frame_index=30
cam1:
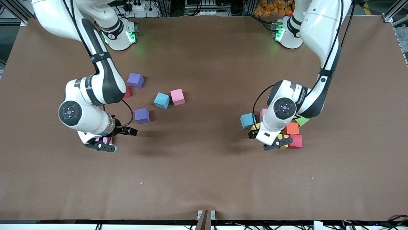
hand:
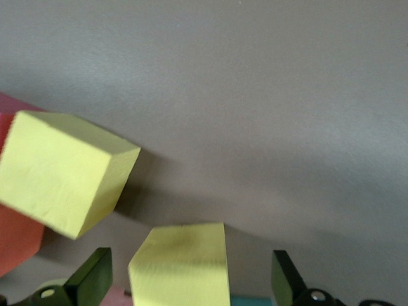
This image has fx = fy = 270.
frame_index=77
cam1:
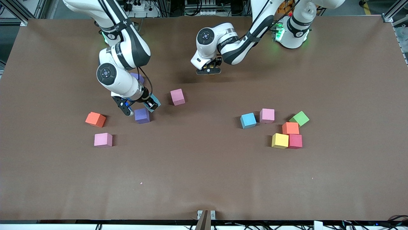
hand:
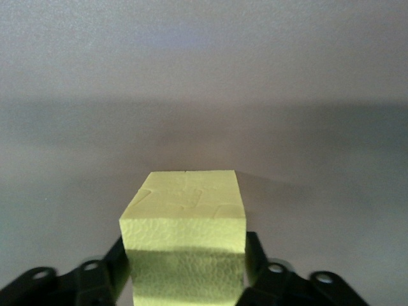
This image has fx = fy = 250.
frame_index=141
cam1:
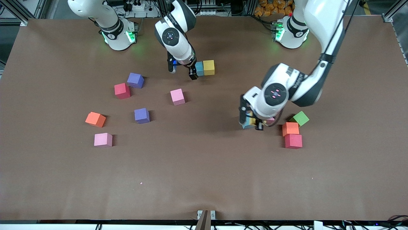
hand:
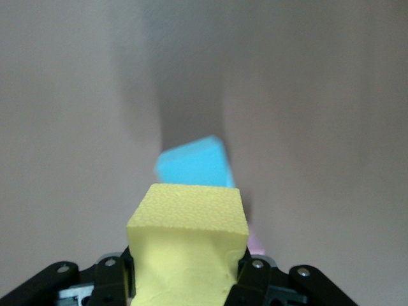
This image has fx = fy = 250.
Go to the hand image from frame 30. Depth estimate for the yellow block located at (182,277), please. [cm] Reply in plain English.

Around 16.1 cm.

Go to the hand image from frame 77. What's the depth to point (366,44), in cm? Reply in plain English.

Around 13.7 cm.

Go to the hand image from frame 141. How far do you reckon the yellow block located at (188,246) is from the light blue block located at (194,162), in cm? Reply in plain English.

Around 10.1 cm, point to point.

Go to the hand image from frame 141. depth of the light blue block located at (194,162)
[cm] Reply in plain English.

Maybe 21.4 cm.

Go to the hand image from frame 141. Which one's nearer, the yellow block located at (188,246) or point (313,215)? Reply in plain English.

The nearer one is the yellow block located at (188,246).

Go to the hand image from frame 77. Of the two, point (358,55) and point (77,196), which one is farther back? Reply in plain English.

Probably point (77,196).

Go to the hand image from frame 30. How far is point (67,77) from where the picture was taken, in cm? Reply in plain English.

I'd say 21.8 cm.

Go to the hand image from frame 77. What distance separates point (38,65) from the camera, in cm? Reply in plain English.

15.0 cm or so.

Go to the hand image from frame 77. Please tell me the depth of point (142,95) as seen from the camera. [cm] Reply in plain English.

It's about 15.4 cm away.

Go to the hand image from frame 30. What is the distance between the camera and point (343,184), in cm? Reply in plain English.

Maybe 21.1 cm.

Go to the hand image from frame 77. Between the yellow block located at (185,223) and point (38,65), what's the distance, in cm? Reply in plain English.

They're about 13.2 cm apart.

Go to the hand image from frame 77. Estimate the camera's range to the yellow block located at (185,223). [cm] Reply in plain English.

It's 11.4 cm away.

